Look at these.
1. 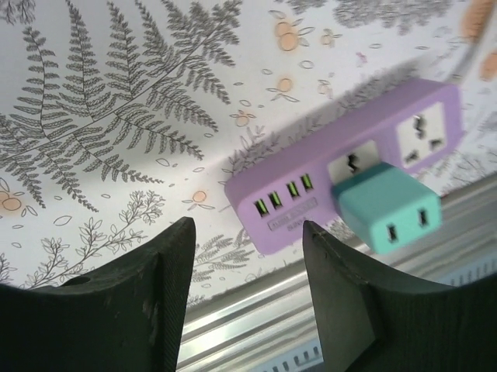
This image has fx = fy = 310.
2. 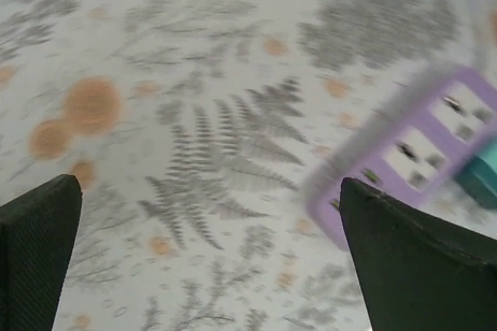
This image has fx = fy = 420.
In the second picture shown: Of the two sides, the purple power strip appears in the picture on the right.
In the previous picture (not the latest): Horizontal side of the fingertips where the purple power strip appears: right
